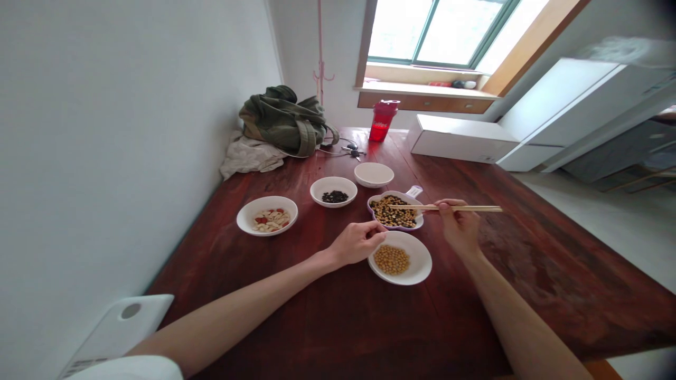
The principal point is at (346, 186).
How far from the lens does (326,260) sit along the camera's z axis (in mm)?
292

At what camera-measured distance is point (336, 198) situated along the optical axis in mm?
458

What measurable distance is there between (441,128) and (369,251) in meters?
0.647

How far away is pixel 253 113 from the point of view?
52.6 centimetres

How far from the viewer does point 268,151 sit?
532 mm

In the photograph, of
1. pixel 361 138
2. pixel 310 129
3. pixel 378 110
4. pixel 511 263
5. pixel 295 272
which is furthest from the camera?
pixel 361 138

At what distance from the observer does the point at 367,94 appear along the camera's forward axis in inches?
63.87

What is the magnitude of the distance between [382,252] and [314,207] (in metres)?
0.215

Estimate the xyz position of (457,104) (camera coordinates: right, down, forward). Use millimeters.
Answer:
(1276, -1252, 1918)

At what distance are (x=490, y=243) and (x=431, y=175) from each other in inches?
11.92

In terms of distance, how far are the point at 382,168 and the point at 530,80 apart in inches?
92.72

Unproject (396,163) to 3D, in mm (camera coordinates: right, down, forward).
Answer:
(188, -115, 629)

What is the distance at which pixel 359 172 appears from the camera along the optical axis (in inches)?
19.40

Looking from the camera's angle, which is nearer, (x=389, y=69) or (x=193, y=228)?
(x=193, y=228)

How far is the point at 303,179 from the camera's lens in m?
0.523

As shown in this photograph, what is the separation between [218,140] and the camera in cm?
48.8

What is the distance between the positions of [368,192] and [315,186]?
0.164 m

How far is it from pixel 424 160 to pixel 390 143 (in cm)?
18.5

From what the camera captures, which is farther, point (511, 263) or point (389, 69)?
point (389, 69)

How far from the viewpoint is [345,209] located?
44.6 centimetres

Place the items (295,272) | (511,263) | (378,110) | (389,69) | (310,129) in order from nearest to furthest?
(295,272) → (511,263) → (310,129) → (378,110) → (389,69)

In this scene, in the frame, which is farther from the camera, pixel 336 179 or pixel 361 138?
pixel 361 138

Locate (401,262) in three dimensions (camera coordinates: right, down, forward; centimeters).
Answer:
(11.2, 20.5, 34.0)
